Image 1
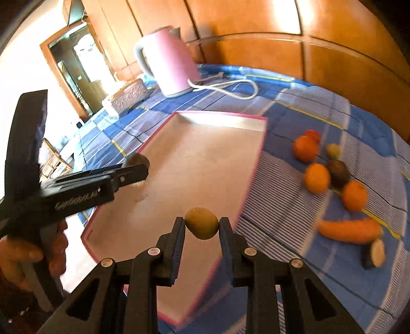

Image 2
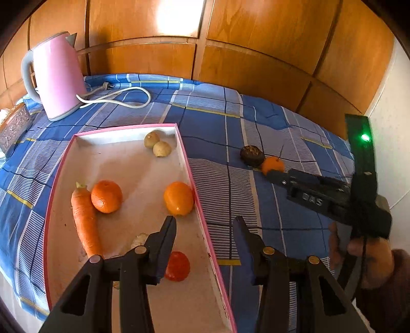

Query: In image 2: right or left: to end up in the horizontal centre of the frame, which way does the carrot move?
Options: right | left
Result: right
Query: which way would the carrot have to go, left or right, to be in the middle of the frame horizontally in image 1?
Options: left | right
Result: left
